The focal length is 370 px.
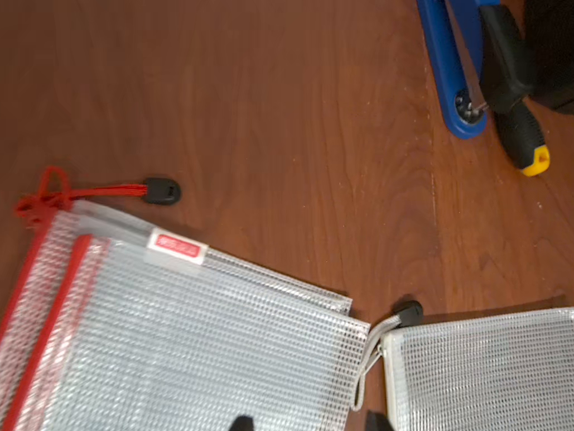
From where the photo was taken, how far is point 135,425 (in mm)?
209

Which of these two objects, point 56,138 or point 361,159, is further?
point 361,159

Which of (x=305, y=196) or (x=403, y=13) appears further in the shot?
(x=403, y=13)

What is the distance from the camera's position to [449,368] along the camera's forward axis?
255 mm

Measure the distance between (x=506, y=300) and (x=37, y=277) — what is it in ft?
1.009

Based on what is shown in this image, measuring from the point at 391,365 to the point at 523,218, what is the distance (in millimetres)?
160

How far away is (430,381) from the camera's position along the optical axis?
250 millimetres

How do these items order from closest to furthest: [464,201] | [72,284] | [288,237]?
1. [72,284]
2. [288,237]
3. [464,201]

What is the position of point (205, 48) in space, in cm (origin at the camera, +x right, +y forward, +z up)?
(-5.2, 24.8, 10.2)

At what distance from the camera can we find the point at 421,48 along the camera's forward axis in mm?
289

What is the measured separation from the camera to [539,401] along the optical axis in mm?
269

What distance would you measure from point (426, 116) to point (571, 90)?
115mm

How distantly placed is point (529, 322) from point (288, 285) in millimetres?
194

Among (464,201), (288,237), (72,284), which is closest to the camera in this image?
(72,284)

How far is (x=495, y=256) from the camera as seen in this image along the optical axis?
278 mm

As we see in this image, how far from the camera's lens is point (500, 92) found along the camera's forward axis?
0.790ft

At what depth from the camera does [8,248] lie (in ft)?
0.689

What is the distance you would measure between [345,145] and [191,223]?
0.115 metres

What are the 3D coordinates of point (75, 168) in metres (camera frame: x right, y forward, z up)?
(-0.118, 0.221, 0.025)

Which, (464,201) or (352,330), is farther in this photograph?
(464,201)

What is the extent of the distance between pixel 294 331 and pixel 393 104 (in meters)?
0.169

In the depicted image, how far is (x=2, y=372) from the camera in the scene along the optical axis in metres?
0.201

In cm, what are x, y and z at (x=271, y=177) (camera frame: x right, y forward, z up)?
(-0.9, 24.4, 2.3)
